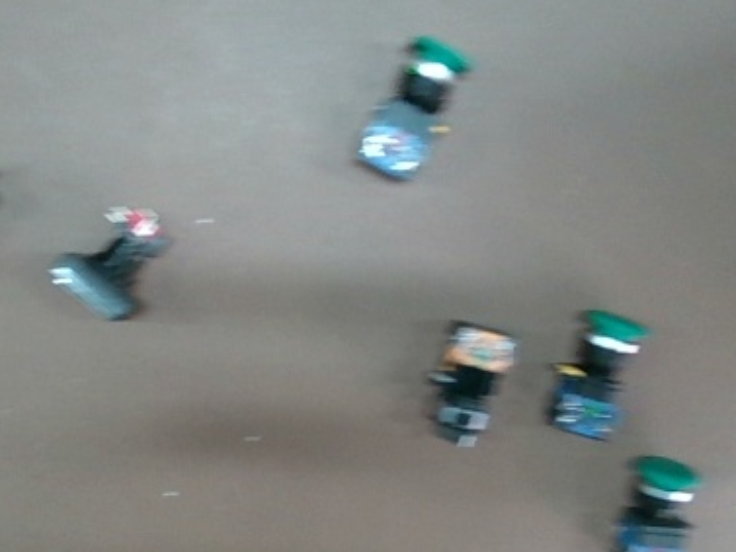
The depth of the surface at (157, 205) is 46 cm.
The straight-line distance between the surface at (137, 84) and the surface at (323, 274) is 16 cm.
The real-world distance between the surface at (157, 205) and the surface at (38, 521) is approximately 23 cm.
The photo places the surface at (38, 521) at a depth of 47 cm.
